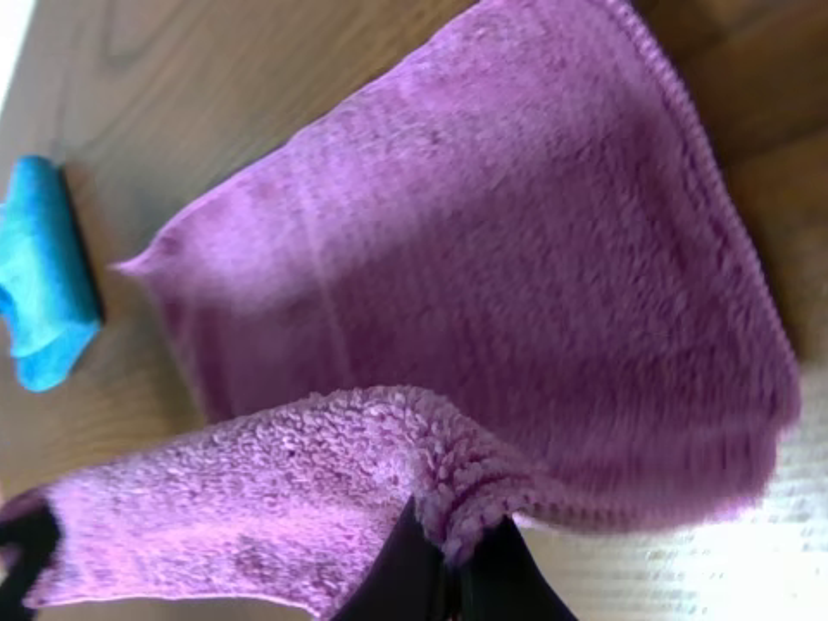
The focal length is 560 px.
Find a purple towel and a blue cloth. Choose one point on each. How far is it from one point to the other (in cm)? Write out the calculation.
Purple towel: pixel (480, 249), depth: about 18.2 cm
Blue cloth: pixel (31, 269), depth: about 42.3 cm
Gap in the image plane: about 32.7 cm
Depth gap = 42.3 - 18.2 = 24.1 cm
Distance = sqrt(gap in the image plane^2 + depth gap^2) = sqrt(32.7^2 + 24.1^2) = 40.6 cm
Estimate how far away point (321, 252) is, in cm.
23.3
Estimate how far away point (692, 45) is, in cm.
13.6
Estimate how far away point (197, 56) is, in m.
0.277
